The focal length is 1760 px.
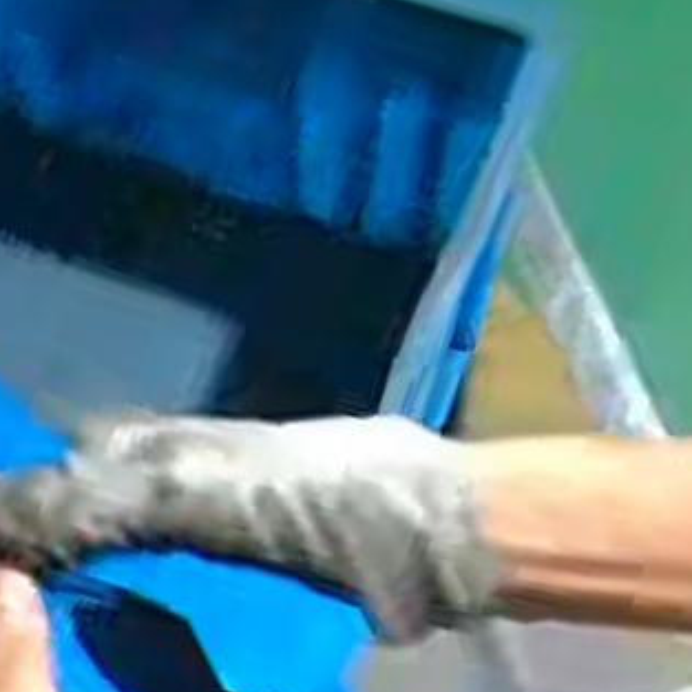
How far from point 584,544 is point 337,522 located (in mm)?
62

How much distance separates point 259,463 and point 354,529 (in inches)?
1.00

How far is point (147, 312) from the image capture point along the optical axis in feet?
2.708

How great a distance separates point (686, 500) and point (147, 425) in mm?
126

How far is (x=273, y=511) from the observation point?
0.380 m

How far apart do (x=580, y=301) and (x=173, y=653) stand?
1.505 ft

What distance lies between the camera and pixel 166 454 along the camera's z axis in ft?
1.255

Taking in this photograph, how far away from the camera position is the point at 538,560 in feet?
1.347

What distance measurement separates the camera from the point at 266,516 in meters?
0.380

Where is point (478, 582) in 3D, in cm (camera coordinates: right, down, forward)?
(3.0, 5.4, 40.6)

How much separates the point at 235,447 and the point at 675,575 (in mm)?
108

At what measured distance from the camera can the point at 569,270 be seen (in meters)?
0.814

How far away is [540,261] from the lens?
0.810m

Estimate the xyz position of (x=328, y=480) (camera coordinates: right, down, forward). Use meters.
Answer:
(-0.004, 0.030, 0.388)

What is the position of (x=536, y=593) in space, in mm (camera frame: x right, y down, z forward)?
(44, 58, 415)

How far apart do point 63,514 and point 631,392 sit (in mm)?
473

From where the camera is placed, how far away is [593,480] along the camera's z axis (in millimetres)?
411

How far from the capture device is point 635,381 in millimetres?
806
